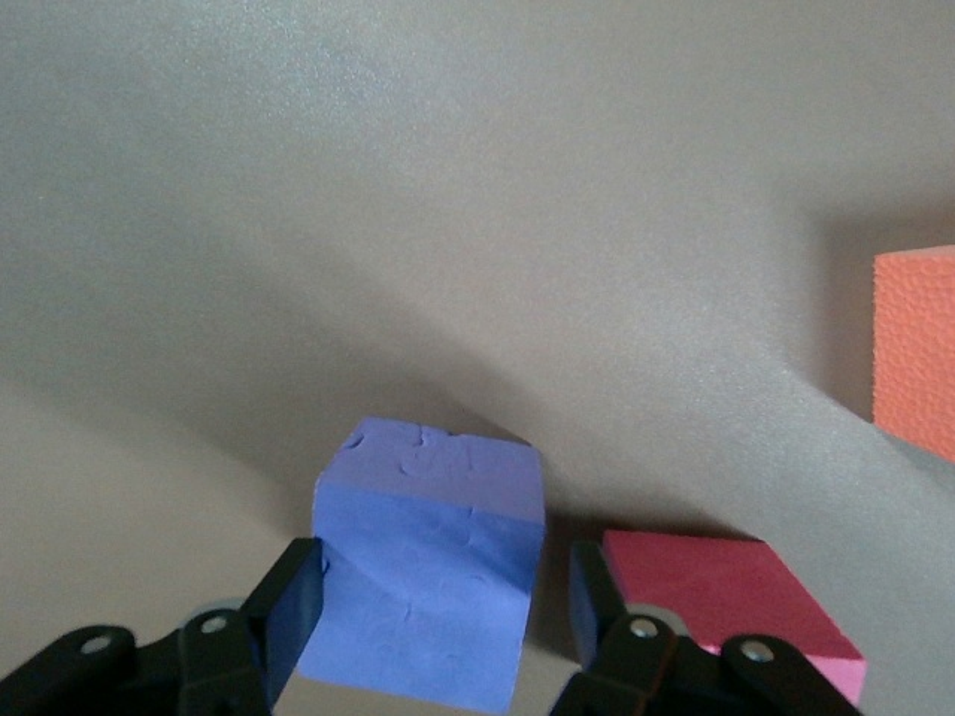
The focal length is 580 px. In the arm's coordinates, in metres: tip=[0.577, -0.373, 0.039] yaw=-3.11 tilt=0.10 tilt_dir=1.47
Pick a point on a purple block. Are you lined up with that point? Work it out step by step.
Purple block: pixel (426, 558)
Where the gripper would land: (445, 582)
Gap right in the picture ≈ -0.005 m
Gap up in the picture ≈ 0.013 m
Picture right, in the arm's axes = (cos(yaw), sin(yaw)) = (cos(-3.11), sin(-3.11)) = (-1.000, -0.032)
Picture up, in the arm's axes = (-sin(yaw), cos(yaw)) = (0.032, -1.000)
Move = gap right · picture right + gap up · picture up = -0.005 · (-1.000, -0.032) + 0.013 · (0.032, -1.000) = (0.005, -0.013) m
New position = tip + move = (0.577, -0.373) + (0.005, -0.013) = (0.582, -0.386) m
Distance to move = √(0.005² + (-0.013)²) = 0.014 m
Lined up (within 0.02 m)? 0.014 < 0.02, so yes
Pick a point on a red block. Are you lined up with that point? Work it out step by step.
Red block: pixel (731, 589)
Where the gripper would land: (445, 582)
Gap right in the picture ≈ 0.086 m
Gap up in the picture ≈ -0.011 m
Picture right, in the arm's axes = (cos(yaw), sin(yaw)) = (cos(-3.11), sin(-3.11)) = (-1.000, -0.032)
Picture up, in the arm's axes = (-sin(yaw), cos(yaw)) = (0.032, -1.000)
Move = gap right · picture right + gap up · picture up = 0.086 · (-1.000, -0.032) + (-0.011) · (0.032, -1.000) = (-0.086, 0.008) m
New position = tip + move = (0.577, -0.373) + (-0.086, 0.008) = (0.491, -0.365) m
Distance to move = √((-0.086)² + 0.008²) = 0.086 m
Lined up (within 0.02 m)? 0.086 ≥ 0.02, so no
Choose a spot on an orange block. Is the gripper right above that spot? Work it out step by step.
Orange block: pixel (912, 351)
Where the gripper would land: (445, 582)
Gap right in the picture ≈ 0.142 m
Gap up in the picture ≈ 0.061 m
Picture right, in the arm's axes = (cos(yaw), sin(yaw)) = (cos(-3.11), sin(-3.11)) = (-1.000, -0.032)
Picture up, in the arm's axes = (-sin(yaw), cos(yaw)) = (0.032, -1.000)
Move = gap right · picture right + gap up · picture up = 0.142 · (-1.000, -0.032) + 0.061 · (0.032, -1.000) = (-0.140, -0.066) m
New position = tip + move = (0.577, -0.373) + (-0.140, -0.066) = (0.437, -0.439) m
Distance to move = √((-0.140)² + (-0.066)²) = 0.155 m
Lined up (within 0.02 m)? 0.155 ≥ 0.02, so no
